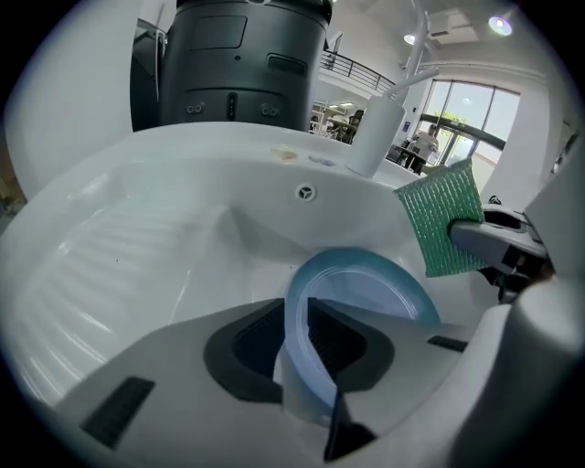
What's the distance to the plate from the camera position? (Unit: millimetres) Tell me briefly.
Around 221 millimetres.
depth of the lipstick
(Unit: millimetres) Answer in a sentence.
I can't find the lipstick in this picture.
